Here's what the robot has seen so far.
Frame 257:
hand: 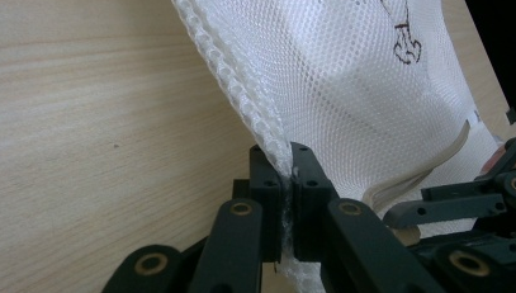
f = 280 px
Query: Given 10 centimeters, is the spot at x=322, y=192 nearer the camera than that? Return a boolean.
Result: true
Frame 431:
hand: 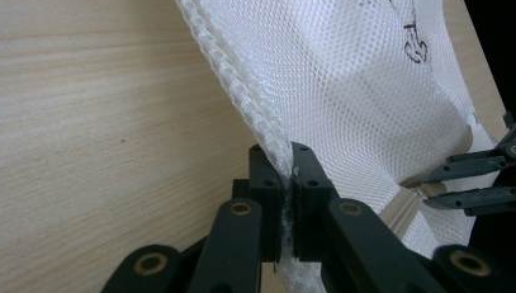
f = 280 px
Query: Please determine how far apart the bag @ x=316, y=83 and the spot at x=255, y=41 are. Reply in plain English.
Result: Straight line: 5.0 centimeters.
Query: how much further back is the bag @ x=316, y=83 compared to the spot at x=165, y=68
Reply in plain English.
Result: Around 4.6 centimeters, I think.
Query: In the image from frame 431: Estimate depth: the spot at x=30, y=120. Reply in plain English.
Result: 9.6 centimeters from the camera.
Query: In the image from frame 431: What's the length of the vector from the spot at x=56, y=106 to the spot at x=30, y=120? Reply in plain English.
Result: Close to 0.9 centimeters.
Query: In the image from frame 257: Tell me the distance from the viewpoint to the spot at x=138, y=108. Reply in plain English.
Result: Roughly 12.1 centimeters.
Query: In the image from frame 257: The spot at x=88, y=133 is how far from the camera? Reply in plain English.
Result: About 10.7 centimeters.
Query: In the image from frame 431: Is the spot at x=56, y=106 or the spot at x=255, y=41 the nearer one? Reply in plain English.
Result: The spot at x=56, y=106 is the nearer one.
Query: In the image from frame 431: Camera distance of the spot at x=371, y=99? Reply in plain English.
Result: Maybe 19.1 centimeters.
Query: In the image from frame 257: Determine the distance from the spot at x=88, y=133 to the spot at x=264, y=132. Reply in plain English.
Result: Roughly 7.1 centimeters in a straight line.
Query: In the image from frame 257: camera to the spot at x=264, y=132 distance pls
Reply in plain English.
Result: The camera is 9.1 centimeters from the spot at x=264, y=132.
